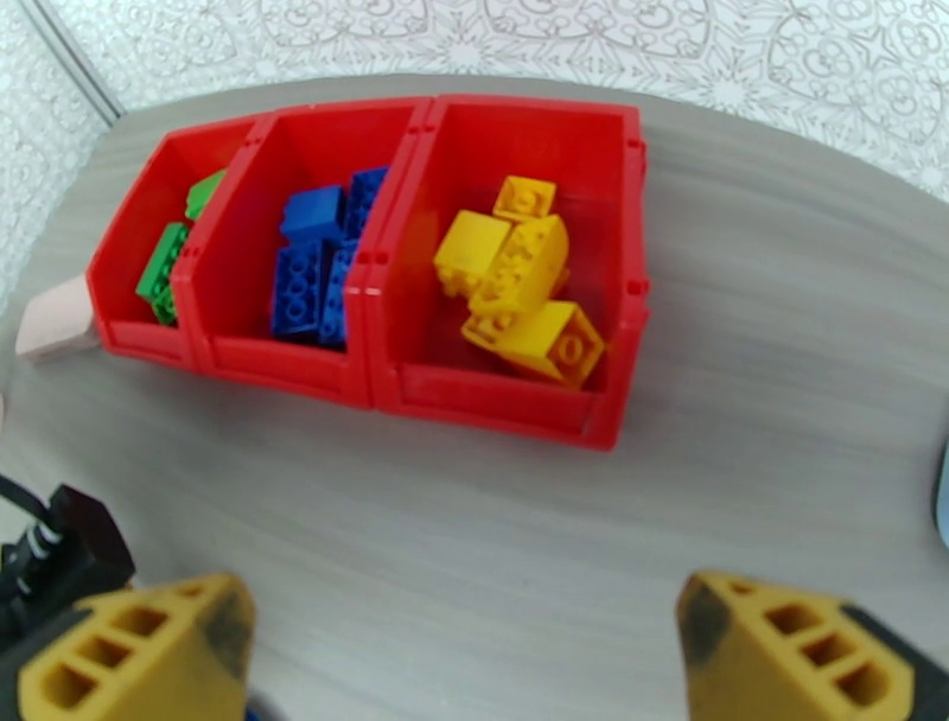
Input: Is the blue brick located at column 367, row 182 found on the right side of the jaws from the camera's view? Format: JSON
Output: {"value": false}
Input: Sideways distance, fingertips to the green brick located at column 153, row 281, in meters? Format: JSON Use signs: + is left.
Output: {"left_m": 0.239}
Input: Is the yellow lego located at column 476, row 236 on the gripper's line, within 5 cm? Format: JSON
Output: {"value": true}
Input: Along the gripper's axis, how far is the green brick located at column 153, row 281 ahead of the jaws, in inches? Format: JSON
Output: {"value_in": 9.7}
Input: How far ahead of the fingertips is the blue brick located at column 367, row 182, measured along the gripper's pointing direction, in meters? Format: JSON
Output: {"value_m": 0.285}
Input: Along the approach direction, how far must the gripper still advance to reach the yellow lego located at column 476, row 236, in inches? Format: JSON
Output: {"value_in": 8.5}
